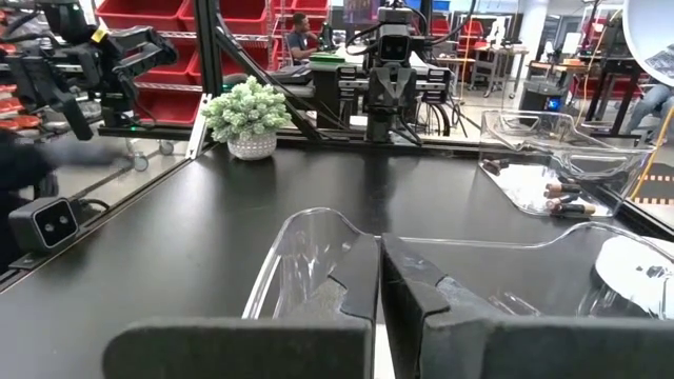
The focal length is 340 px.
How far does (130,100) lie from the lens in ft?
2.476

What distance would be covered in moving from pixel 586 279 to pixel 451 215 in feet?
0.566

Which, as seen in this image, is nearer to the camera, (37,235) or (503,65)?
(37,235)

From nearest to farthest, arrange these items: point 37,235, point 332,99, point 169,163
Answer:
point 37,235 → point 169,163 → point 332,99

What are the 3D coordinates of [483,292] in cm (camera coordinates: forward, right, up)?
(33.9, 14.4, -10.0)

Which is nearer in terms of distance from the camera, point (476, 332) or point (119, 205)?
point (476, 332)

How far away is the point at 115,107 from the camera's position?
0.762m

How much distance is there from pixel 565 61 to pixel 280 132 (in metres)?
5.169

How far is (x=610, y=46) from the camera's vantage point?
13.379ft

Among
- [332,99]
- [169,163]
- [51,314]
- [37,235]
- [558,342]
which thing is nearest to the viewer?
[558,342]

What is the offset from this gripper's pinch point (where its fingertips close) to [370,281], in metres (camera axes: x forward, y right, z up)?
(-0.037, -0.004, -0.001)

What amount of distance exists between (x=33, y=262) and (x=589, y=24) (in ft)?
18.993

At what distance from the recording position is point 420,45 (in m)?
0.550

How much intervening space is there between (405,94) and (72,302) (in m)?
0.486

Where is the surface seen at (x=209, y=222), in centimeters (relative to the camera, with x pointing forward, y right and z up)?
(43.5, -16.7, -3.9)

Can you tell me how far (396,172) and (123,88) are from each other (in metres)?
0.613

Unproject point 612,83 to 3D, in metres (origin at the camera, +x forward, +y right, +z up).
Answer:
(4.228, 3.412, 1.357)

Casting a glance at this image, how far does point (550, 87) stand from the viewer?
474.8 cm

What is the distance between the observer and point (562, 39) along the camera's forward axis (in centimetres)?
460.7

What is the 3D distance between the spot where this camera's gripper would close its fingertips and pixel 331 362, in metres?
0.075

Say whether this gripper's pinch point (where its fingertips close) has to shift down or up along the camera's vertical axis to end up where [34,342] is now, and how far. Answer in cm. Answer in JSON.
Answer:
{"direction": "down", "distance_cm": 9.8}

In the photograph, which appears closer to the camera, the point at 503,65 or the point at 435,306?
the point at 435,306

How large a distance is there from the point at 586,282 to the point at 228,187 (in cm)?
48.4

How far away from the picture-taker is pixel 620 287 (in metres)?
0.336

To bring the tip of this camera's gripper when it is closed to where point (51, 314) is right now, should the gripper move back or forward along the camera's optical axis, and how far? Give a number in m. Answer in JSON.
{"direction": "forward", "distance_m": 0.178}

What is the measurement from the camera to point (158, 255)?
1.205 ft

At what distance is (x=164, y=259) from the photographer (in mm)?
362
